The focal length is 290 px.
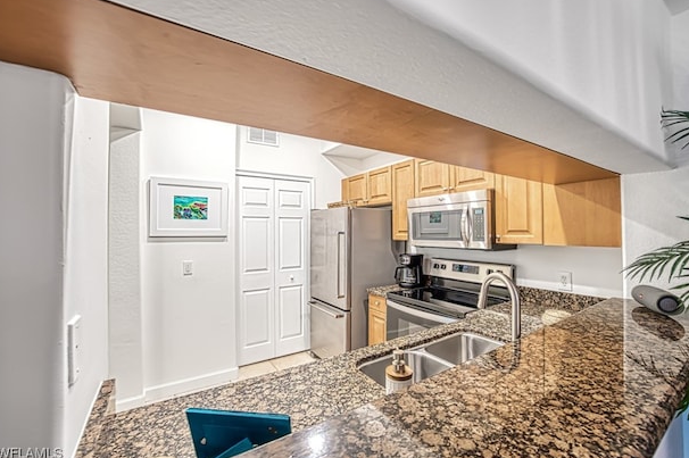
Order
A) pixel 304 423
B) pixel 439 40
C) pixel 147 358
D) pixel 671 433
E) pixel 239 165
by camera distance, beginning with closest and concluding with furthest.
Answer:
pixel 439 40 < pixel 304 423 < pixel 671 433 < pixel 147 358 < pixel 239 165

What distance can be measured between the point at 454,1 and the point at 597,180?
183cm

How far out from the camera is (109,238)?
2.13 meters

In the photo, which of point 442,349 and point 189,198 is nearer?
point 442,349

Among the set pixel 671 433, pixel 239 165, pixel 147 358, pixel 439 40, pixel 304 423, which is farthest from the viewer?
pixel 239 165

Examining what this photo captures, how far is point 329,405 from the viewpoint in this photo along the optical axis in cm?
94

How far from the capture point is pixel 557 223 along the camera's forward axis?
188 centimetres

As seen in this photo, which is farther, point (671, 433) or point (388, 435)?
point (671, 433)

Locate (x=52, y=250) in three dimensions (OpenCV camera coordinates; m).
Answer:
(-0.50, 0.04, 0.50)

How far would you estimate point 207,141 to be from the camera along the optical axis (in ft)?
9.71

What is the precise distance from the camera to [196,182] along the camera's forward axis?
2876 millimetres

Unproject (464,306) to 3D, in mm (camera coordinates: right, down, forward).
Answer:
(917, 589, 2215)

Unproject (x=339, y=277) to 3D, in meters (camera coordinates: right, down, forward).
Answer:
(-0.05, 0.51, 3.03)

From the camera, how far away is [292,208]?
369 centimetres

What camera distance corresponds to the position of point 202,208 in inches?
115

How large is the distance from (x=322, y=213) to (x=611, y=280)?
256 cm

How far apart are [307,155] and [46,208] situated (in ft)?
11.0

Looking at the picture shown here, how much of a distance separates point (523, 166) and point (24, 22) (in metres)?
1.54

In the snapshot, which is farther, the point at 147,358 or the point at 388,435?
the point at 147,358

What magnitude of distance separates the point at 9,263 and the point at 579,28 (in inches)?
48.1

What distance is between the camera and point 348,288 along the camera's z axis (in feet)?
9.76

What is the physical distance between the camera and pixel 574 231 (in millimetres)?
1812

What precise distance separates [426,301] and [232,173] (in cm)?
232
